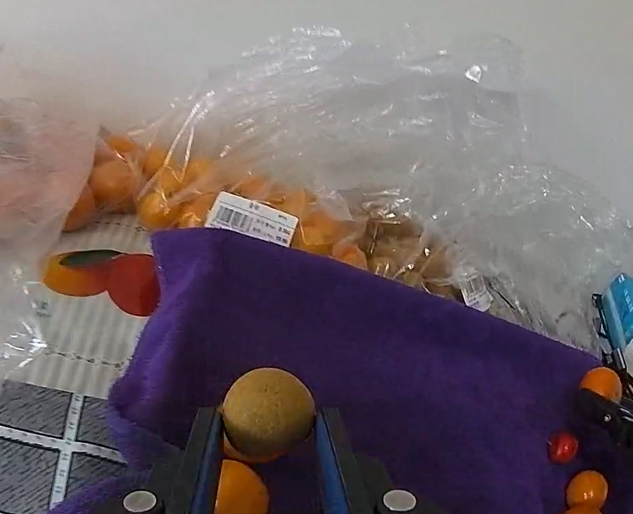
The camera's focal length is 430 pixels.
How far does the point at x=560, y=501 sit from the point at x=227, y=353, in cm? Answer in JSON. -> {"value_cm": 23.5}
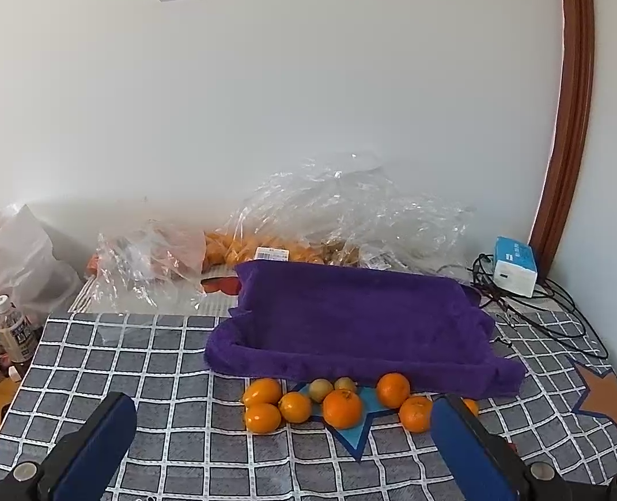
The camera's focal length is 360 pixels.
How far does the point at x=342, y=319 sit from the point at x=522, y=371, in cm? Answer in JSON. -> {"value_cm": 26.2}
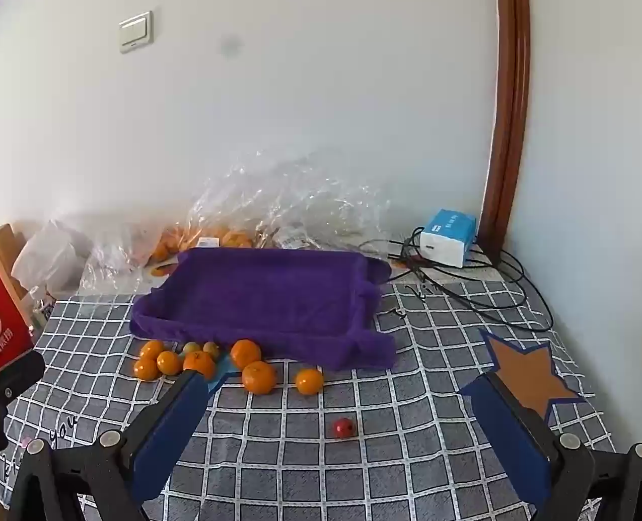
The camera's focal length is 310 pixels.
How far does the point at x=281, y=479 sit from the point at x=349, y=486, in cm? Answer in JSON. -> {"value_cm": 6.7}
